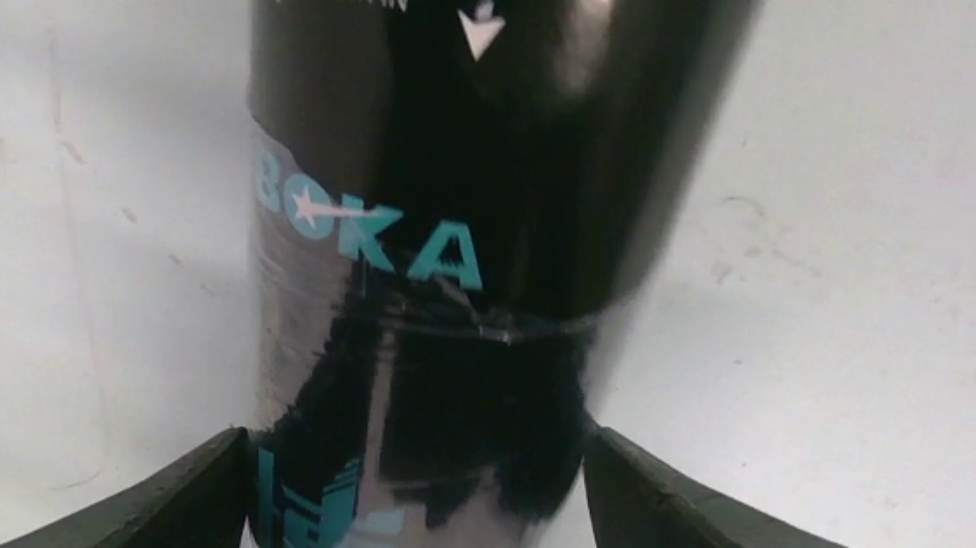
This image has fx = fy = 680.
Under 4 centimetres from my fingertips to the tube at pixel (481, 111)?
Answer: No
